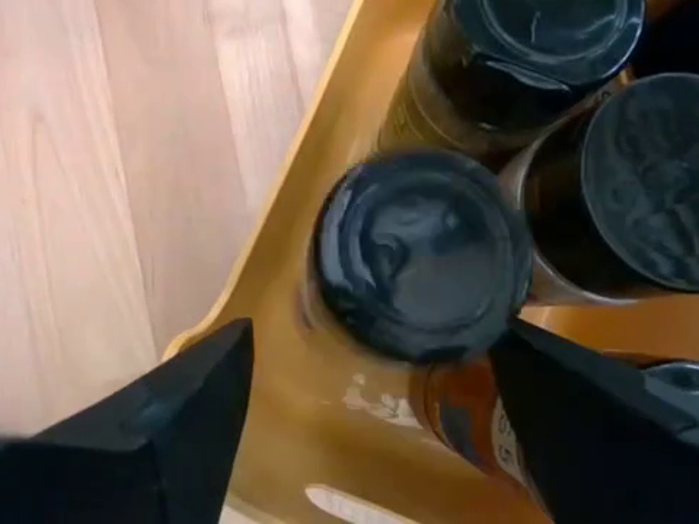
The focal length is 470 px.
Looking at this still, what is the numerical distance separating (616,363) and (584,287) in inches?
1.02

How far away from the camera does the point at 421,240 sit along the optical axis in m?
0.090

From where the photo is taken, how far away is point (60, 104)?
19.5 centimetres

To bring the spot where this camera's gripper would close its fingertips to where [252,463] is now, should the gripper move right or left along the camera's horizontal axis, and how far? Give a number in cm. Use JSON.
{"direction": "left", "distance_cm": 3.1}

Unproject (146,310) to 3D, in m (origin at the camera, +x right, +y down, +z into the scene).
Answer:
(-0.084, 0.020, 0.190)

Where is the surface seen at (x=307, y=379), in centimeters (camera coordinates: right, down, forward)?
(-1.7, 4.8, 19.2)

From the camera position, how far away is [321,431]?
18.1 centimetres

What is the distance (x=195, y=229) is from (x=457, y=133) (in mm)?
118

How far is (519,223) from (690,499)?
0.167 ft

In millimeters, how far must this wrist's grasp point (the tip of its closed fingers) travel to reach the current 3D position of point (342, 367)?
88

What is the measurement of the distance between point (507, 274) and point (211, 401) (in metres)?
0.058

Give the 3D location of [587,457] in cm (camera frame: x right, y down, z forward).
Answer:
(3.6, 3.0, 7.4)

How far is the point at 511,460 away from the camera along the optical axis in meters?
0.113

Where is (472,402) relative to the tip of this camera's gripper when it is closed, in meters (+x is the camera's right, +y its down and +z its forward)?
(0.031, 0.022, 0.028)

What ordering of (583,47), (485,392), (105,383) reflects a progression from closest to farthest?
(583,47), (485,392), (105,383)

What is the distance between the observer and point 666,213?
0.092m

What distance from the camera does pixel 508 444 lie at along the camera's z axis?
4.50 inches

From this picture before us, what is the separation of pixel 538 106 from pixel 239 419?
0.305ft

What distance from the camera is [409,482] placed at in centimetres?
16.9

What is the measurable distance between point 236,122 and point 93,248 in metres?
0.080

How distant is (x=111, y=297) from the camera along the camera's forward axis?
18.8 cm

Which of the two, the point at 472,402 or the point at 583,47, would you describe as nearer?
the point at 583,47

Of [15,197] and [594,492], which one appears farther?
[15,197]

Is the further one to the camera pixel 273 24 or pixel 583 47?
pixel 273 24

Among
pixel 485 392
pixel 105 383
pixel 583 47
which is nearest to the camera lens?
pixel 583 47

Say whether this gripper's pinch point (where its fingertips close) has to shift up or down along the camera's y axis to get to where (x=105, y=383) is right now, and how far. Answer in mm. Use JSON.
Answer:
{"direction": "down", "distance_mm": 31}

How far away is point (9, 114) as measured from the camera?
192 mm
